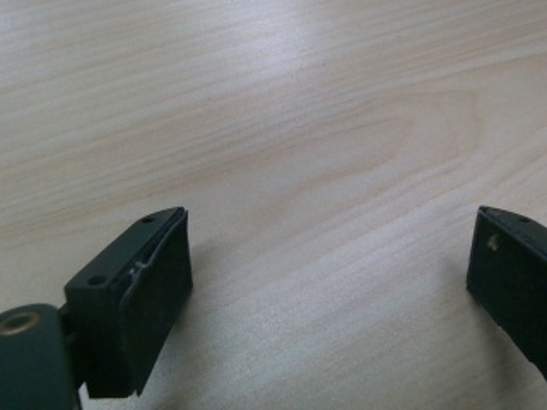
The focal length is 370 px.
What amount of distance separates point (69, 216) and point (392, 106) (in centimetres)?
11.5

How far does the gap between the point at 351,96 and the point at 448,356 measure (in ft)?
0.305

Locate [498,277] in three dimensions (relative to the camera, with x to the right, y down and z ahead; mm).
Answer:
(49, 16, 78)

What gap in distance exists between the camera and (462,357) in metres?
0.093

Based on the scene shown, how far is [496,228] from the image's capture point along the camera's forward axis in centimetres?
7.8

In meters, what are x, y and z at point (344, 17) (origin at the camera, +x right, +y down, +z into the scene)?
(0.031, -0.082, 0.160)

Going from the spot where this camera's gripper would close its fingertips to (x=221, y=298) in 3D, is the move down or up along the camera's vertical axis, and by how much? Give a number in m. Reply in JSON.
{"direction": "down", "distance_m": 0.018}

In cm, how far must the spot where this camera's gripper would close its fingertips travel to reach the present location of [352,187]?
1.8

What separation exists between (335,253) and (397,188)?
3.1 centimetres

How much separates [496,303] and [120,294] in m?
0.077

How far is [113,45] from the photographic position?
15.6 cm

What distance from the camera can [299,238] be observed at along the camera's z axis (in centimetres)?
11.1

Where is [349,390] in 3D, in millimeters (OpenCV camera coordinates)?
(19, 46, 92)

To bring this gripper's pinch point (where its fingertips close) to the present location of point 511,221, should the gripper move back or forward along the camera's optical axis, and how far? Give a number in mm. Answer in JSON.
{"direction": "back", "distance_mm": 35}

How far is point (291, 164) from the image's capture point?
124 mm

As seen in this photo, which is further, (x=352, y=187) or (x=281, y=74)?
(x=281, y=74)

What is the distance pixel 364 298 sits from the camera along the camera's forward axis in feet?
0.335

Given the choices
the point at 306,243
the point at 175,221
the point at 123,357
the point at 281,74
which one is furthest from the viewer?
the point at 281,74

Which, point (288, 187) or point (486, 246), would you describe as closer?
point (486, 246)

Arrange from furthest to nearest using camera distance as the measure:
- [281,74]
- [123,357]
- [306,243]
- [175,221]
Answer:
1. [281,74]
2. [306,243]
3. [175,221]
4. [123,357]

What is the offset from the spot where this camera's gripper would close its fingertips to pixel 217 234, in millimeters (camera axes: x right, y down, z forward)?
(-33, 1, 0)

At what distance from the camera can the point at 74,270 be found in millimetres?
110

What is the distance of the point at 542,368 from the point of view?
0.066 meters

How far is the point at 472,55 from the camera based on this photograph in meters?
0.147

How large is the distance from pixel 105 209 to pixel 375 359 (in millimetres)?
91

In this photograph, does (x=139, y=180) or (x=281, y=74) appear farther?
(x=281, y=74)

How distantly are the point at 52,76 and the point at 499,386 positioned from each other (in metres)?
0.182
